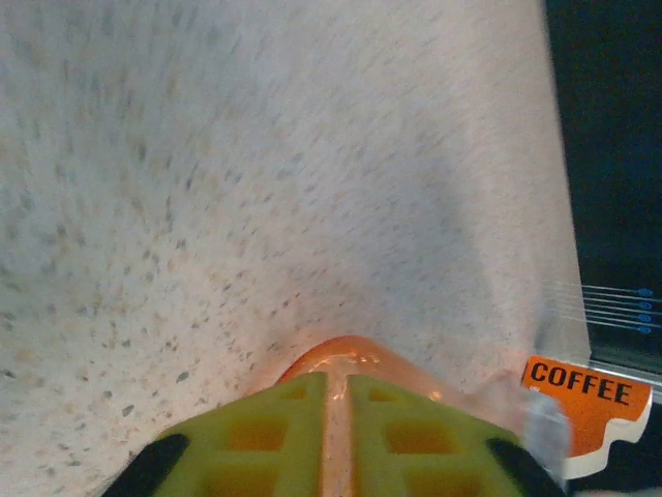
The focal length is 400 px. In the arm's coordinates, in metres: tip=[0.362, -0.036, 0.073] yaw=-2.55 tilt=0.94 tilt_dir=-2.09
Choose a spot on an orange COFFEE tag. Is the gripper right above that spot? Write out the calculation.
Orange COFFEE tag: pixel (579, 388)
Spot straight below the gripper: (186, 337)
Error right in the image ≈ 0.391 m
Error up in the image ≈ -0.141 m
Image right, in the arm's axes = (cos(yaw), sin(yaw)) = (cos(-2.55), sin(-2.55)) = (-0.830, -0.558)
Image up, in the arm's axes = (-sin(yaw), cos(yaw)) = (0.558, -0.830)
Move = error right * image right + error up * image up = 0.391 * (-0.830, -0.558) + (-0.141) * (0.558, -0.830) = (-0.403, -0.101) m
Goal = tip + move = (0.362, -0.036) + (-0.403, -0.101) = (-0.041, -0.137) m
Distance to move = sqrt((-0.403)^2 + (-0.101)^2) = 0.415 m
Lined up (within 0.02 m)? 0.415 >= 0.02, so no
